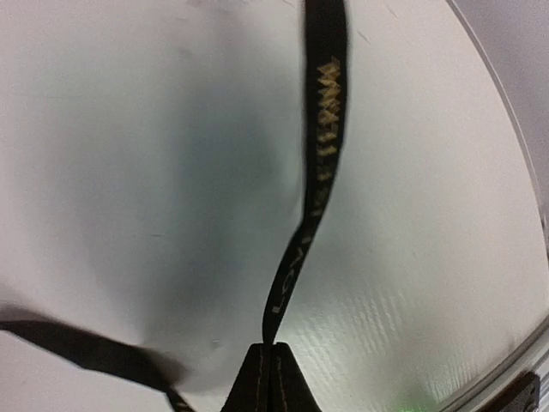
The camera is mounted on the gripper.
1. Straight-line distance, the spot at (x=371, y=233) to the spot at (x=371, y=113)? [centimetres]
About 6cm apart.
2. Calculate the distance from the spot at (x=127, y=129) to the spot at (x=383, y=292). [centimetres]
About 16cm, straight-line.
3. Range to the spot at (x=383, y=292)? [centimetres]
Maybe 14cm.
4. Under 20cm from the camera, the spot at (x=196, y=56)? Write 1 for yes and 0 for no.
1
5. What distance is the spot at (x=371, y=113) from the camera at? [centimetres]
I'd say 14cm.
6. From this vantage point, how far off is the spot at (x=467, y=20)? [centimetres]
I'd estimate 14cm.
